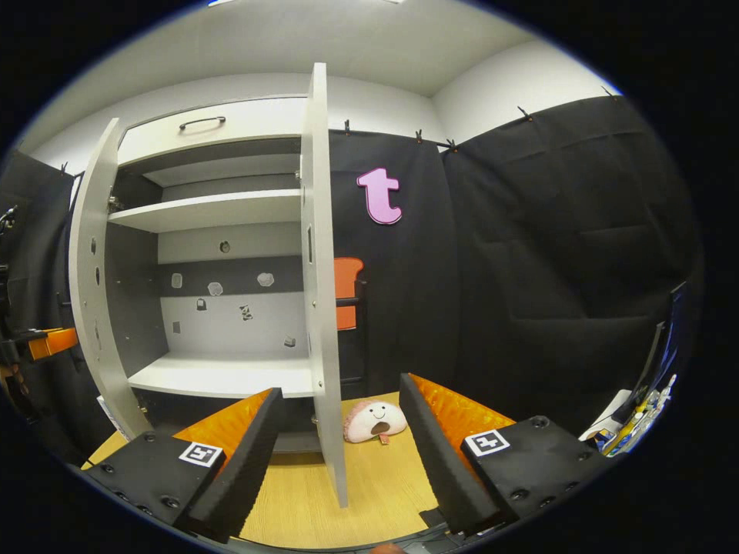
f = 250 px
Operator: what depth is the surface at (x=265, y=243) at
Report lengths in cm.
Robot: 62.6 centimeters.
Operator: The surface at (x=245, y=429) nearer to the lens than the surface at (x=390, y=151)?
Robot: Yes.
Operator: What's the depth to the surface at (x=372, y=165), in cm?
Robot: 92.7 centimeters.
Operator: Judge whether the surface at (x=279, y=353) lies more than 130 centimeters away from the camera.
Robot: No.
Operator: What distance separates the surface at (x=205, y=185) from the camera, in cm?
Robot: 53.4 centimeters.
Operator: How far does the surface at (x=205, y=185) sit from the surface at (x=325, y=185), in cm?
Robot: 57.2 centimeters.
